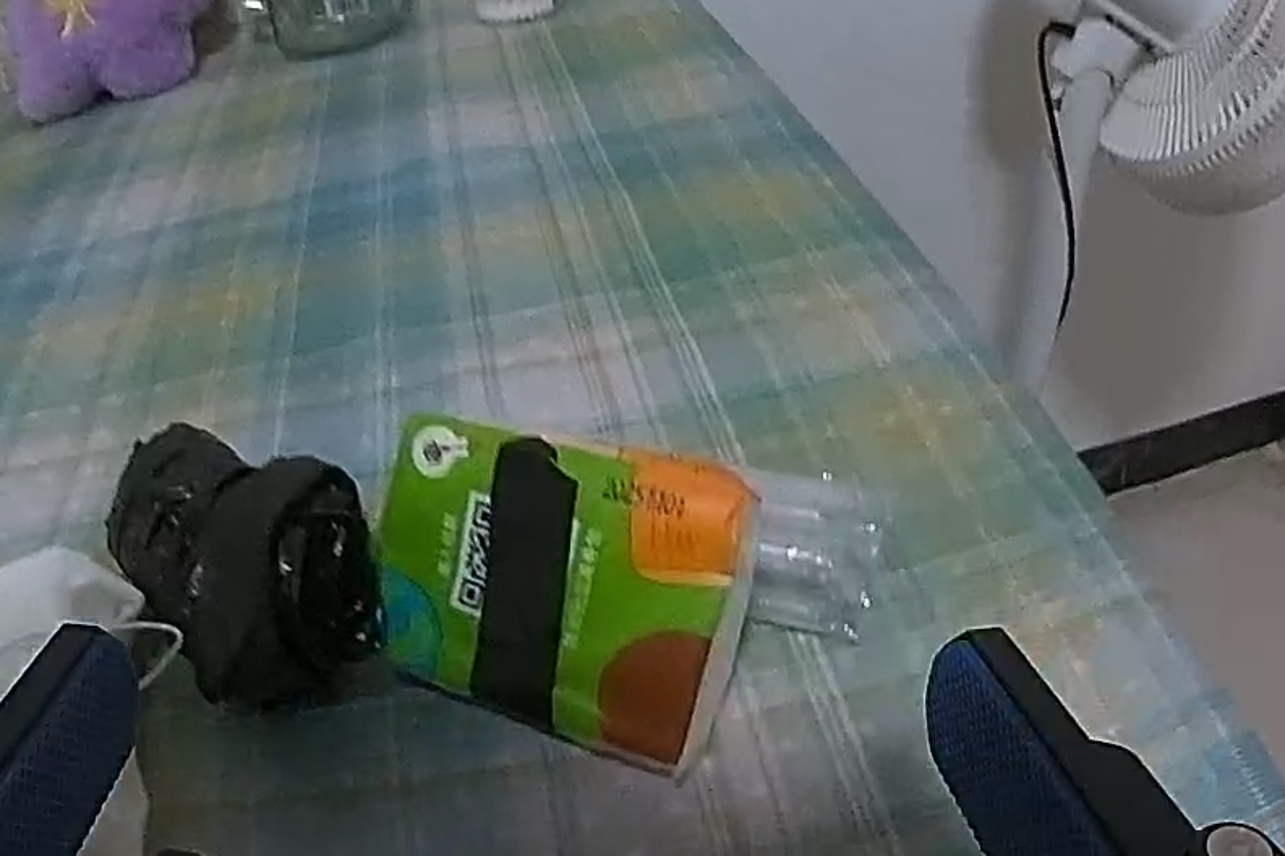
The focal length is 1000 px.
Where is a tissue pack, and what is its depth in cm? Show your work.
Position in the image: (567, 584)
Edges: (519, 721), (595, 444)
Span in the image = sqrt((595 - 519)**2 + (721 - 444)**2) = 287 px
Physical span ~ 5.5 cm
Depth = focal length * physical span / span in the image = 1000 * 5.5 / 287 = 19.2 cm
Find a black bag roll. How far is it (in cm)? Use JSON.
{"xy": [251, 560], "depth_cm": 18.2}
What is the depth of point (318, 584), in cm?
18.4
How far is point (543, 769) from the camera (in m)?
0.187
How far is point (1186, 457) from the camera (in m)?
1.070
